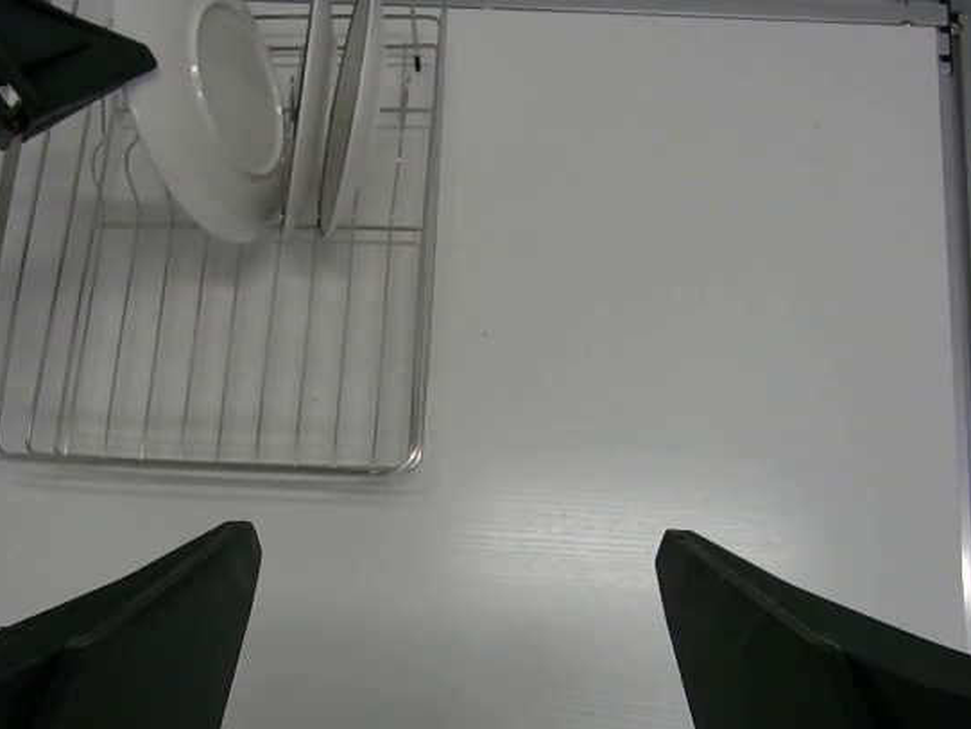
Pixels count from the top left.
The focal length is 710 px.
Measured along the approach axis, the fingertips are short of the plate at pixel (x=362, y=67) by thirty-six centimetres.
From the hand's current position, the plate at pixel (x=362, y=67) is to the left.
